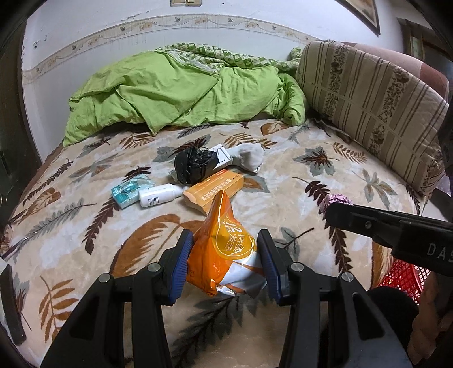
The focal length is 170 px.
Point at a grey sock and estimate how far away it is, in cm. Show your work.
Position in the image: (249, 157)
Opposite edges: (232, 158), (263, 158)
Span in the image = 263 − 232 = 31 px
Real span ≈ 6.4 cm
Distance from the camera = focal length × real span / span in the image = 170 × 6.4 / 31 = 35.1 cm
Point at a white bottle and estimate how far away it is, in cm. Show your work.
Position in the image: (160, 195)
Opposite edges: (159, 185), (163, 203)
Span in the image = √((163 − 159)² + (203 − 185)²) = 18 px
Real span ≈ 3.0 cm
Distance from the camera = focal length × real span / span in the image = 170 × 3.0 / 18 = 28.3 cm
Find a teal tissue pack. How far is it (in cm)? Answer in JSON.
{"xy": [129, 192], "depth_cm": 27.0}
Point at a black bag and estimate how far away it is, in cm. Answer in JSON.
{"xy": [195, 167], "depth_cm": 27.4}
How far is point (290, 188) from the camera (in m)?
0.317
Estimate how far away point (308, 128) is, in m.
0.599
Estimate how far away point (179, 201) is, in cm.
28.9
